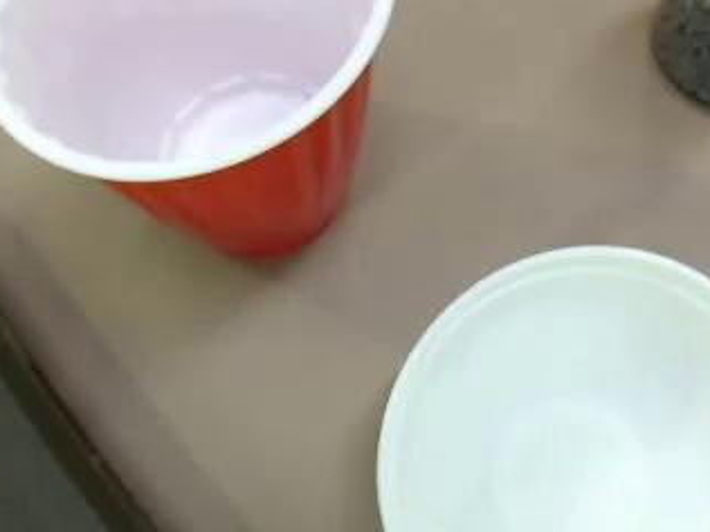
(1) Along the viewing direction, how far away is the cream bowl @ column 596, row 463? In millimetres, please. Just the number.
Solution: 221
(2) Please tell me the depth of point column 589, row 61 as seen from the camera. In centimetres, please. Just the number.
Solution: 28.1
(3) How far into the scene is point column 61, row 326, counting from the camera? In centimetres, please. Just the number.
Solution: 23.6
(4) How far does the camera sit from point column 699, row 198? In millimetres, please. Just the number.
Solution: 268
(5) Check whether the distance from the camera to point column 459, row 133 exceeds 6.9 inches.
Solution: yes
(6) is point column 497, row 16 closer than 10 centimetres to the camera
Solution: no
